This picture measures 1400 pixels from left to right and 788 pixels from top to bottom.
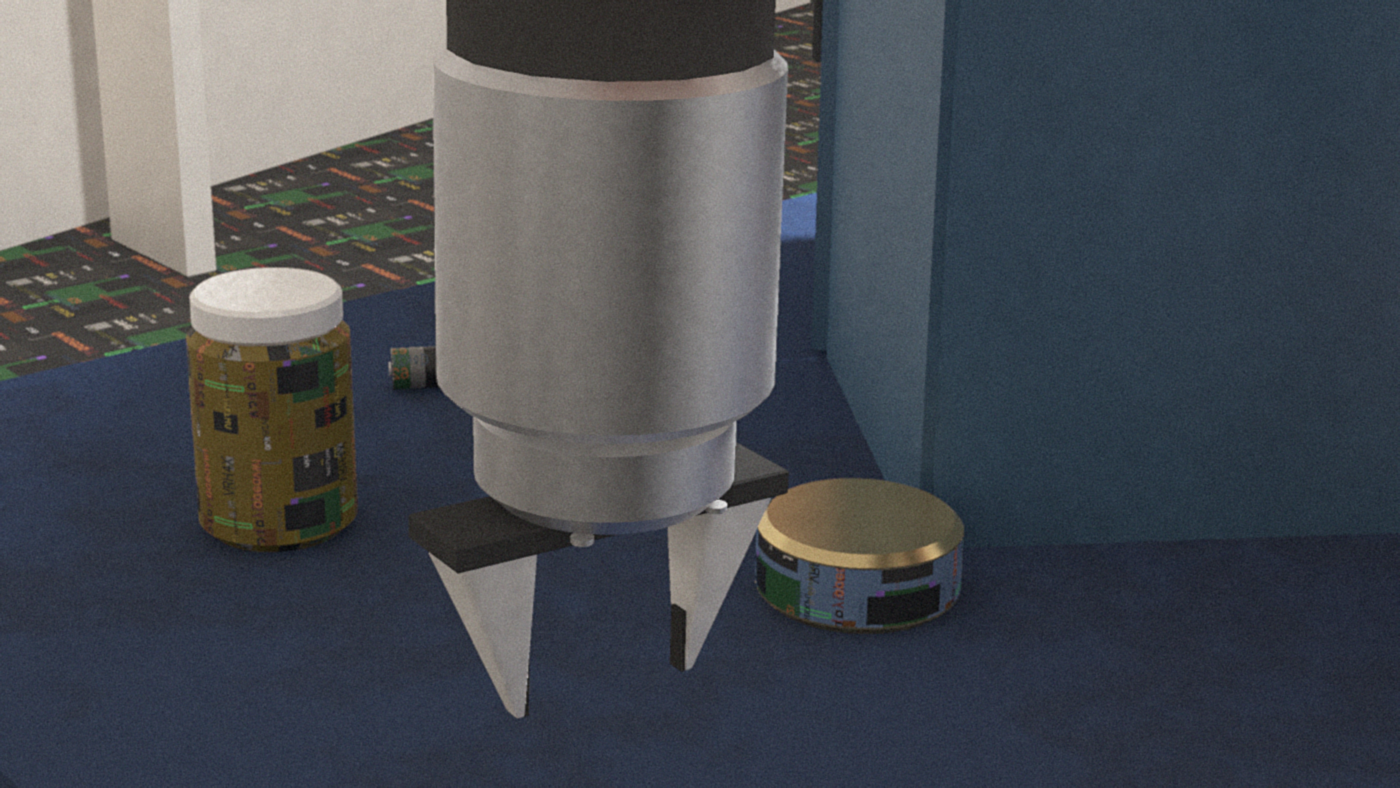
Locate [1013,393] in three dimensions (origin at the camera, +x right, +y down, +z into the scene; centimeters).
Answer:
(13.3, 0.0, 96.3)

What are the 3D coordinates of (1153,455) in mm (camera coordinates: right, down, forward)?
(196, 27, 981)

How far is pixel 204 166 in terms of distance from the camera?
3.898 meters

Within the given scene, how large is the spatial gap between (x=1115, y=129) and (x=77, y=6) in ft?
11.435

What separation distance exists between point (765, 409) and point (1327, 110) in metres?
0.329

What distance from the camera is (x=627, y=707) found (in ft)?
2.784

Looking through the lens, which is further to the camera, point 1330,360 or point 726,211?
point 1330,360

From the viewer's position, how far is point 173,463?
1062mm

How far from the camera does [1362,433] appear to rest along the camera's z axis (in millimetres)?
988

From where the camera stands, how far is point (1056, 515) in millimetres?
986

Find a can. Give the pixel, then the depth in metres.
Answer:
[859,556], 0.895 metres

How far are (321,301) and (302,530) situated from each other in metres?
0.100

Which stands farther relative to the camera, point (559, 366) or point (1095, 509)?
point (1095, 509)

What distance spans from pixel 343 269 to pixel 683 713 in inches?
127.20

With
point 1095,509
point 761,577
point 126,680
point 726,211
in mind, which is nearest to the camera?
point 726,211

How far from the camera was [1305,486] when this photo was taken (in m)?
0.994

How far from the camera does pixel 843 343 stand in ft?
3.798

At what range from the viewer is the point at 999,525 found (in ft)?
3.230
